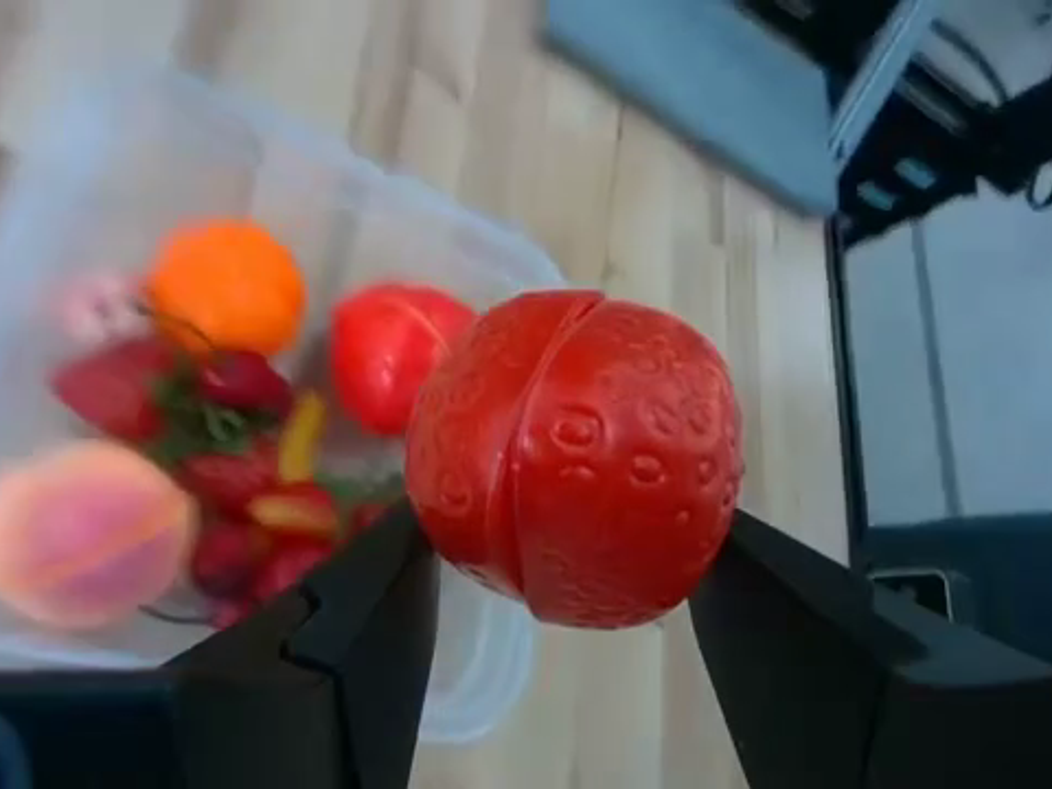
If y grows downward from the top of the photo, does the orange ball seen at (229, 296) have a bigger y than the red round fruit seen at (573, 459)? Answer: No.
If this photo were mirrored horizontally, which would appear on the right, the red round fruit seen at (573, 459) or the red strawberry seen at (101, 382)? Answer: The red strawberry.
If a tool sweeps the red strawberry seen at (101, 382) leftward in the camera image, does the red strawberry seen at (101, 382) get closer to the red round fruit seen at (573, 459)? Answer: No.
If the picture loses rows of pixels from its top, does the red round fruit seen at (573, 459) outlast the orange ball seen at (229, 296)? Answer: Yes.
